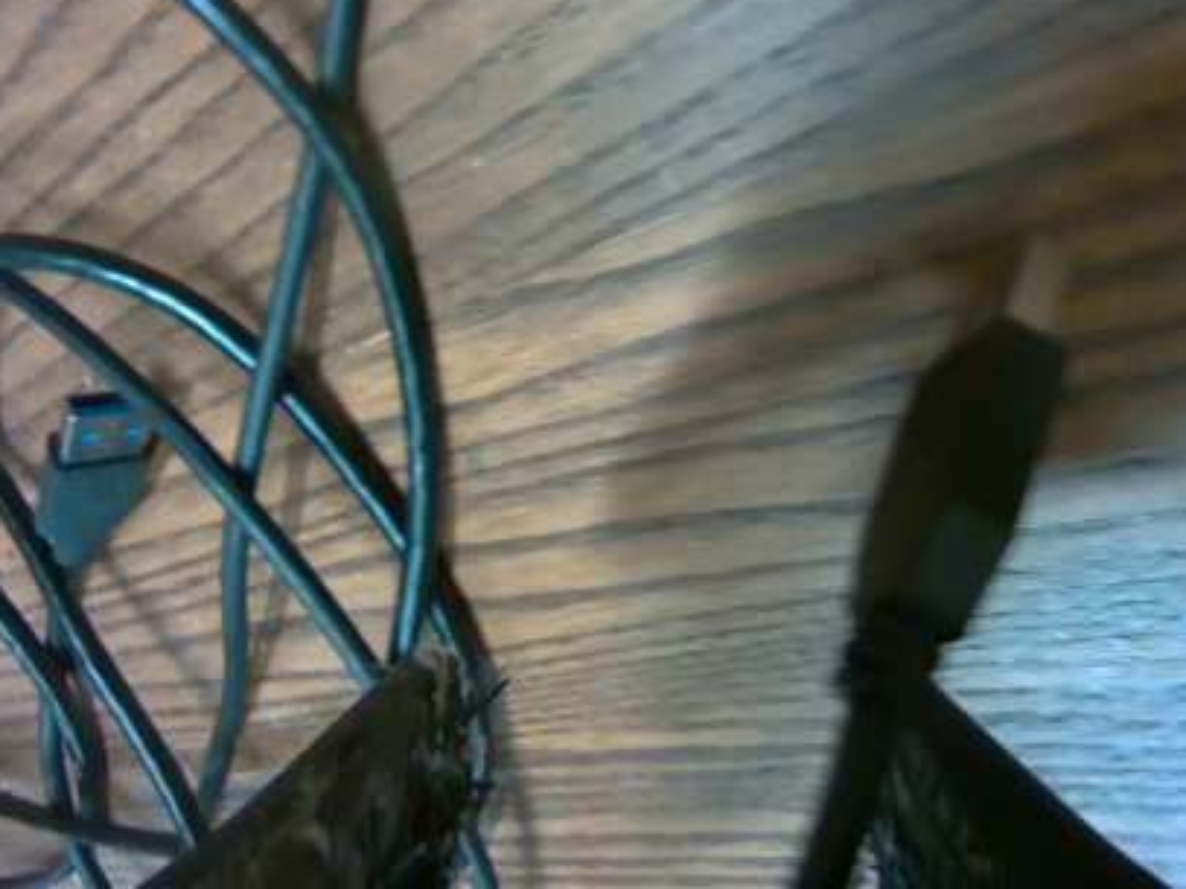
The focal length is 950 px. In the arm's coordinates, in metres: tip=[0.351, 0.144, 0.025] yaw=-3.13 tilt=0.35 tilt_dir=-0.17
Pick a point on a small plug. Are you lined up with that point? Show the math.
Small plug: at (100, 435)
Going straight down, the gripper lands at: (766, 538)
Error right in the picture ≈ -0.113 m
Error up in the picture ≈ -0.002 m
Picture right, in the arm's axes = (cos(yaw), sin(yaw)) = (cos(-3.13), sin(-3.13)) = (-1.000, -0.012)
Picture up, in the arm's axes = (-sin(yaw), cos(yaw)) = (0.012, -1.000)
Move = error right × picture right + error up × picture up = -0.113 × (-1.000, -0.012) + (-0.002) × (0.012, -1.000) = (0.113, 0.003) m
Target = tip + move = (0.351, 0.144) + (0.113, 0.003) = (0.464, 0.147) m
Length of the move = √(0.113² + 0.003²) = 0.113 m
Lined up (within 0.02 m)? 0.113 ≥ 0.02, so no
